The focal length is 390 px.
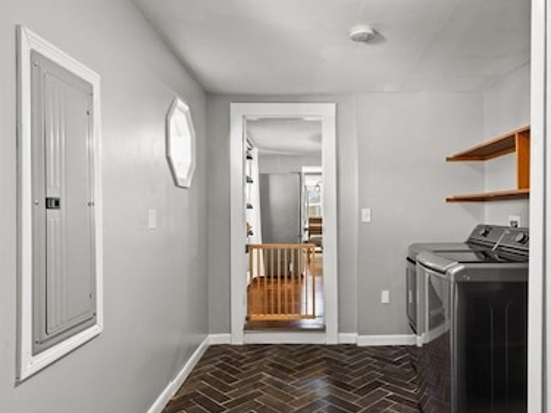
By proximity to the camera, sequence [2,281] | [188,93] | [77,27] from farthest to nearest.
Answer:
[188,93], [77,27], [2,281]

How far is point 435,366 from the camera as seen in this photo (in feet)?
6.64

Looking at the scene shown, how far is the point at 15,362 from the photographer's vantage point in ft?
4.21

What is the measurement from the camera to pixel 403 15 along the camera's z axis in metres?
2.12

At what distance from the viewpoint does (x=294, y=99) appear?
3.69 meters

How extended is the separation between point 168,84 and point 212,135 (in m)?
1.07

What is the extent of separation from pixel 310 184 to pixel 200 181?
6075 mm

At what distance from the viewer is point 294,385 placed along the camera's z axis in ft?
9.07

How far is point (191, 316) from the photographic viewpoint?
315cm

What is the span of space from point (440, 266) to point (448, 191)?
1.77 m

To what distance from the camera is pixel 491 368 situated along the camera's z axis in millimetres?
1812

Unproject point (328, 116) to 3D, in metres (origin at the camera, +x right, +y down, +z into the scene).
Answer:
(0.51, -0.82, 3.60)

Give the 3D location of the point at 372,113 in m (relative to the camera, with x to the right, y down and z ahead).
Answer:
(0.92, -0.85, 3.58)

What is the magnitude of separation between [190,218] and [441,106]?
8.01 feet

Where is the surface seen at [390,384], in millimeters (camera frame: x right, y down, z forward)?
(836, 1284, 2721)

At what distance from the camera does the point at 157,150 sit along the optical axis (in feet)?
8.18

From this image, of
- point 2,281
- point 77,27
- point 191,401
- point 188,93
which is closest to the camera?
point 2,281

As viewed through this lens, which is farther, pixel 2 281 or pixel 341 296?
pixel 341 296

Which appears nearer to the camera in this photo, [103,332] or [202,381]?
[103,332]

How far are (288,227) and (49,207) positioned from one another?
6171 mm

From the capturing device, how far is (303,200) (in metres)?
7.63

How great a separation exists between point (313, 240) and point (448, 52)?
6433 mm

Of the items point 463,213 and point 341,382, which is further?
point 463,213
